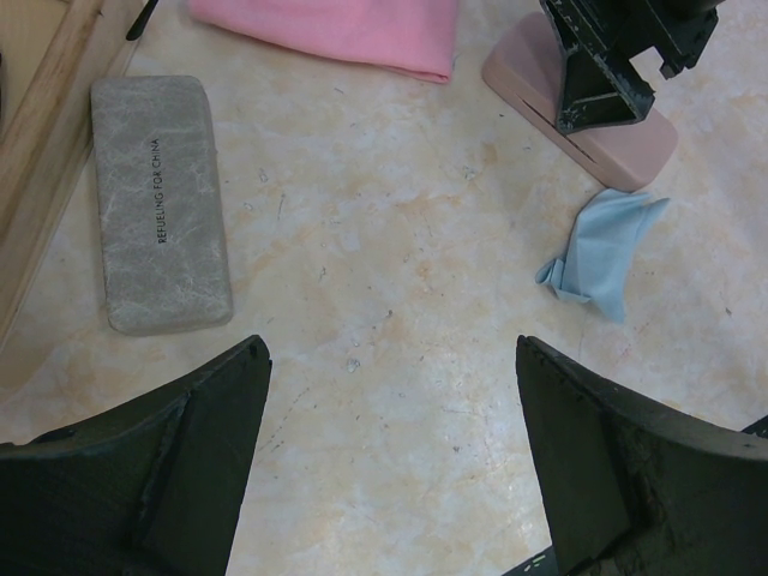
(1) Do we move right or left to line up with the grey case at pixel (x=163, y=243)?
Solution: Left, that's it.
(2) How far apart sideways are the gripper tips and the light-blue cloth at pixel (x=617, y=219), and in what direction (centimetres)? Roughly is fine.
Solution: Best guess: 18 cm to the right.
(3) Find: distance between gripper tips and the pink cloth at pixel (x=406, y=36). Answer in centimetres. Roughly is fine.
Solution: approx 29 cm
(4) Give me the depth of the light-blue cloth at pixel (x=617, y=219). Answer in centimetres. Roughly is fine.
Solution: Close to 37 cm.
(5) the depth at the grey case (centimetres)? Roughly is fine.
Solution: About 27 cm.
